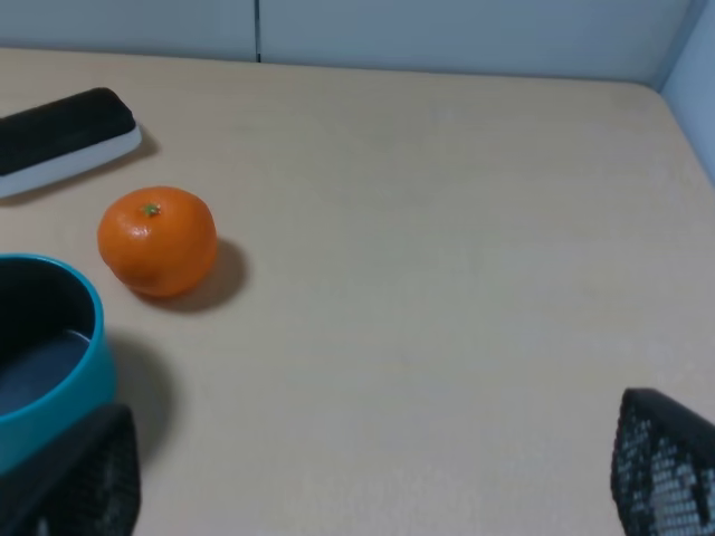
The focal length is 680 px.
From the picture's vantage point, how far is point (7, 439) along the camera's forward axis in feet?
1.151

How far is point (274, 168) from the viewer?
0.568 meters

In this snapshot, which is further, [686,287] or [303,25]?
[303,25]

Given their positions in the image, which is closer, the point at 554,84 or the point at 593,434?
the point at 593,434

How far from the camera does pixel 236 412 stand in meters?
0.418

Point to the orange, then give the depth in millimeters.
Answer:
[156,241], 432 millimeters

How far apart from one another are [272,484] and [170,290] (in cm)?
14.7

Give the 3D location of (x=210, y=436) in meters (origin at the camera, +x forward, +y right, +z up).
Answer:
(0.406, -0.089, -0.099)

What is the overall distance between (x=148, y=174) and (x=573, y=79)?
1.429 feet

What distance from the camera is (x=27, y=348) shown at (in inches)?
17.12

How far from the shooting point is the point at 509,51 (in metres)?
0.700

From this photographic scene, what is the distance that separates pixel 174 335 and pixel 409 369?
0.156 meters

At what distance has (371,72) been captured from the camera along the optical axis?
680 millimetres

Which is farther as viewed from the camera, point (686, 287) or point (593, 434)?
point (686, 287)

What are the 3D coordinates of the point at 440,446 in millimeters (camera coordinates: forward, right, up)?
(412, 49, -107)

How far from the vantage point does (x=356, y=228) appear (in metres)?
0.528

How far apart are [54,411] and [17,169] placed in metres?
0.233

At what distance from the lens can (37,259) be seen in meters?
0.398
